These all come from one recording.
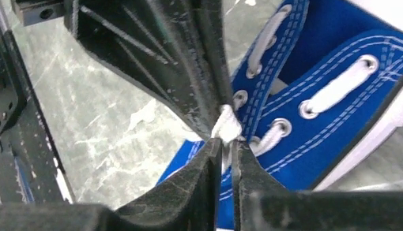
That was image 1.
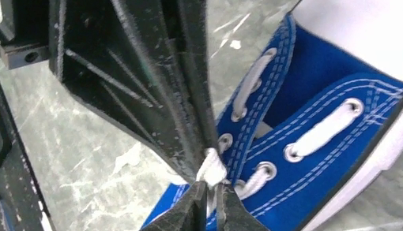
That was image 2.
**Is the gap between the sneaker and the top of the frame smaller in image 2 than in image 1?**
no

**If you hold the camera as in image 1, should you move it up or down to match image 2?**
up

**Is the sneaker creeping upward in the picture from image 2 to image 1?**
yes

